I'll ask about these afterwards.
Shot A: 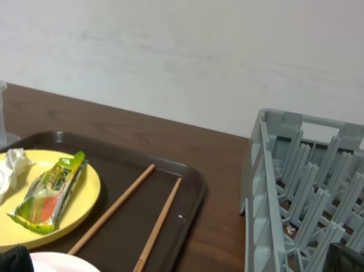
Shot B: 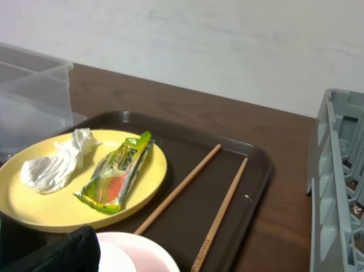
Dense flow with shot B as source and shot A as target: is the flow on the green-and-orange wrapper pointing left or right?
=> Left
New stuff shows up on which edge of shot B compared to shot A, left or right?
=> Left
